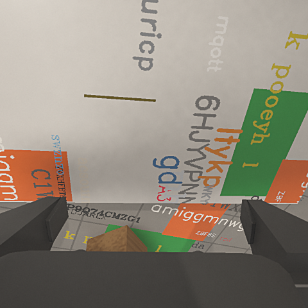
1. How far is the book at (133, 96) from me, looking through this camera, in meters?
Close to 0.132 m.
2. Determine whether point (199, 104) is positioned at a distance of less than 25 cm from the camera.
yes
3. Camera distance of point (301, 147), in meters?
Roughly 0.155 m from the viewpoint.
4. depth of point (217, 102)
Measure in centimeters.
Depth: 13.5 cm.
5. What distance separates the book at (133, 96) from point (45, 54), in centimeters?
The distance is about 3.8 cm.
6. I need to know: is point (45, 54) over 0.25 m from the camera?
no
